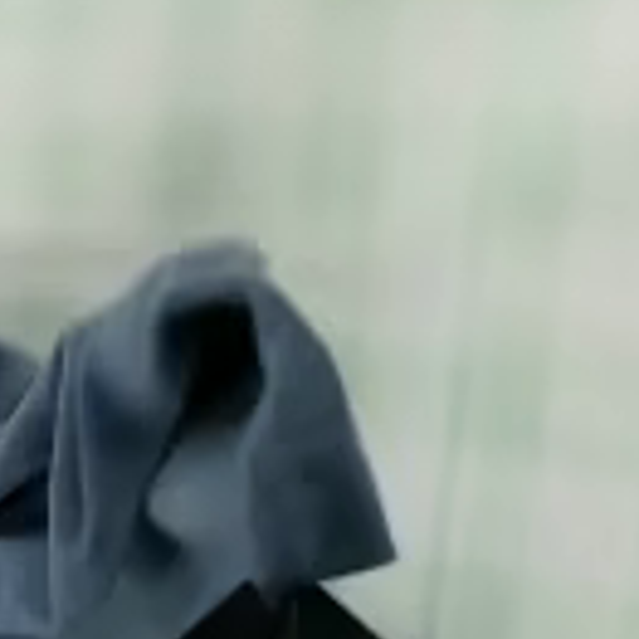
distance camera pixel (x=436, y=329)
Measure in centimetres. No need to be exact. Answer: About 43 centimetres
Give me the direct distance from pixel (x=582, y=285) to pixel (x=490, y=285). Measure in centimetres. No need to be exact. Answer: About 3 centimetres
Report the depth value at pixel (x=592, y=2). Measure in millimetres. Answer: About 406 millimetres
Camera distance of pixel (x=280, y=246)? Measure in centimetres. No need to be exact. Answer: About 47 centimetres
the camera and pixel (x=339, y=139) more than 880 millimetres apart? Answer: No
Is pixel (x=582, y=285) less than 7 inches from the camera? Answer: No
